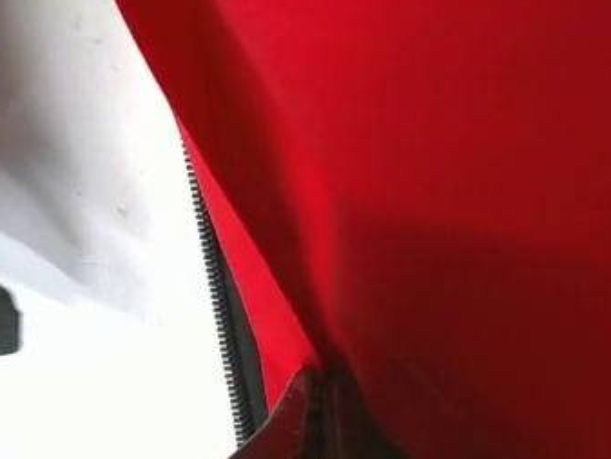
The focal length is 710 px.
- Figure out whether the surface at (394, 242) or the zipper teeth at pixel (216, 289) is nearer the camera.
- When the zipper teeth at pixel (216, 289) and the surface at (394, 242) are compared by distance to the camera, the closer is the surface at (394, 242).
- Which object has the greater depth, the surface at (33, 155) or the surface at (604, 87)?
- In terms of distance to the camera, between the surface at (33, 155) and the surface at (604, 87) the larger belongs to the surface at (33, 155).
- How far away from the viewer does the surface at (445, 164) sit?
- The distance between the lens and the surface at (445, 164) is 4.9 in.
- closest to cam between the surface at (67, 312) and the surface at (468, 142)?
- Of the surface at (67, 312) and the surface at (468, 142), nearest the camera position is the surface at (468, 142).
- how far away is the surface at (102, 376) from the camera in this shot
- By my estimate, the surface at (102, 376) is 8.1 in from the camera.
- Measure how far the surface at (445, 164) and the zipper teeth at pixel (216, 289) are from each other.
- The Euclidean distance from the surface at (445, 164) to the zipper teeth at pixel (216, 289) measures 2.7 in.
